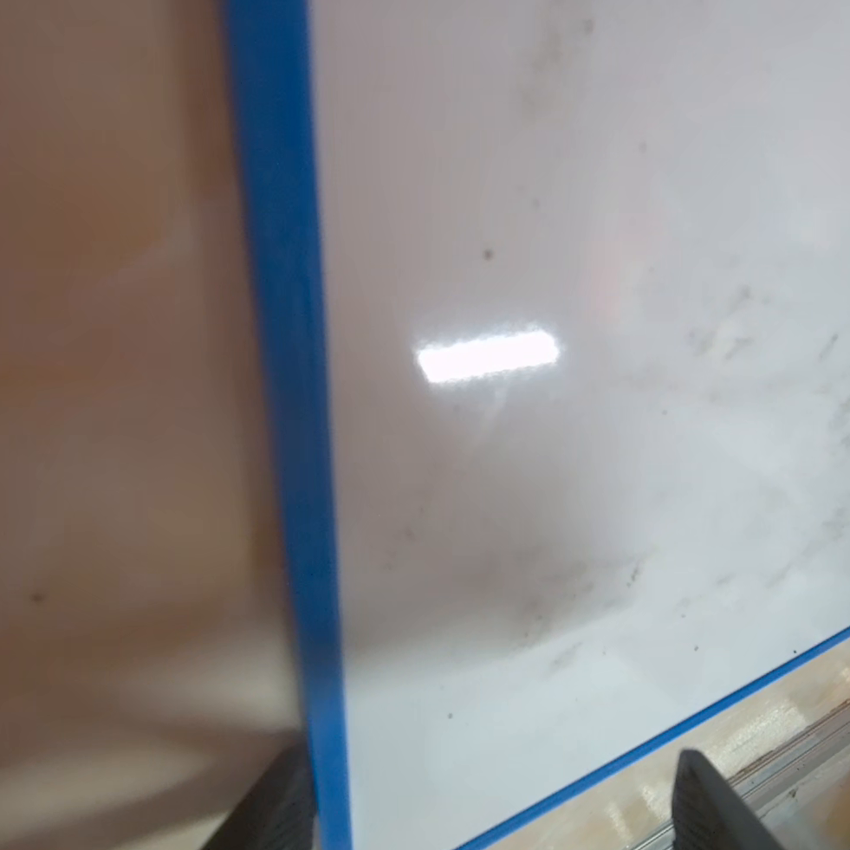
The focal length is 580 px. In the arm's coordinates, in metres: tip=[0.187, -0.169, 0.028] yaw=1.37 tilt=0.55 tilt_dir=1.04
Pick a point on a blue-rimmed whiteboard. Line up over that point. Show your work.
Blue-rimmed whiteboard: at (712, 230)
Spot straight below the gripper: (455, 692)
Offset right in the image: about 0.038 m
Offset up in the image: about 0.074 m
Image right, in the arm's axes = (cos(yaw), sin(yaw)) = (cos(1.37), sin(1.37)) = (0.199, 0.980)
Image up, in the arm's axes = (-sin(yaw), cos(yaw)) = (-0.980, 0.199)
Move = offset right * image right + offset up * image up = 0.038 * (0.199, 0.980) + 0.074 * (-0.980, 0.199) = (-0.065, 0.052) m
Target = tip + move = (0.187, -0.169) + (-0.065, 0.052) = (0.122, -0.117) m
Distance to move = sqrt((-0.065)^2 + 0.052^2) = 0.083 m
Lined up already (within 0.02 m)? 0.083 >= 0.02, so no
